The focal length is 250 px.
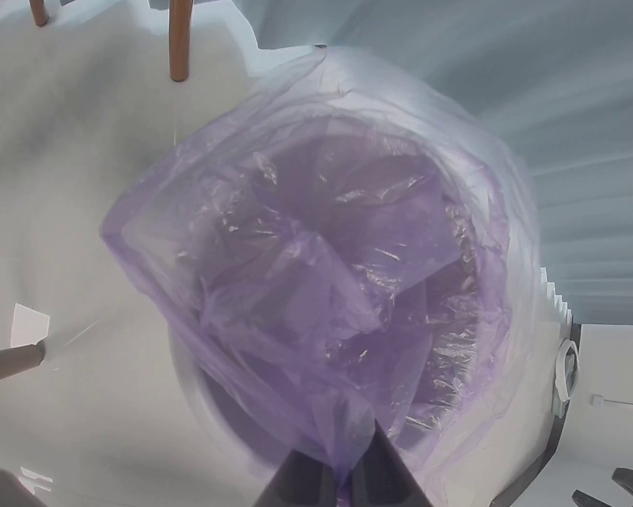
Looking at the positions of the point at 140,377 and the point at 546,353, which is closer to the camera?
the point at 140,377

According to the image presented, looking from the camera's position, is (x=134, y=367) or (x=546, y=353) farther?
(x=546, y=353)

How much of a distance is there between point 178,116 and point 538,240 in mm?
1068

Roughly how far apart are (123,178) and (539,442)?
2.18 meters

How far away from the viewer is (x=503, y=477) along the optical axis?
68.1cm

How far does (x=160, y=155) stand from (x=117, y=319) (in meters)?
0.24

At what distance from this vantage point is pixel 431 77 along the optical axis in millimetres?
418

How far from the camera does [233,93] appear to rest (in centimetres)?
37.0

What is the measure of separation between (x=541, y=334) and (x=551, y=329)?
0.701 feet

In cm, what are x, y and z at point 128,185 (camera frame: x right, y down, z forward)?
(-25.9, -9.8, 29.3)

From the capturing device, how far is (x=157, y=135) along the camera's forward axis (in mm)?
316

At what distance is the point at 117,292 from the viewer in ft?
1.01

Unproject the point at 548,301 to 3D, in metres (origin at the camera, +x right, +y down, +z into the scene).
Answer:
(1.191, 0.218, 0.939)

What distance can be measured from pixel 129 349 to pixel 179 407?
0.394ft

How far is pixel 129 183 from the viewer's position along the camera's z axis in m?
0.29

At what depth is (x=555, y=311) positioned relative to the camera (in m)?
1.03

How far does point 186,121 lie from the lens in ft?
1.10

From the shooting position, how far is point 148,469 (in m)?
0.27

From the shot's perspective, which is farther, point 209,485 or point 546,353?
point 546,353

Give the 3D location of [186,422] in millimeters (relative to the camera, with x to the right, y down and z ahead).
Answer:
(-218, 266, 322)

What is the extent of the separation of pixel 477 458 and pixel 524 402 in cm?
45.0
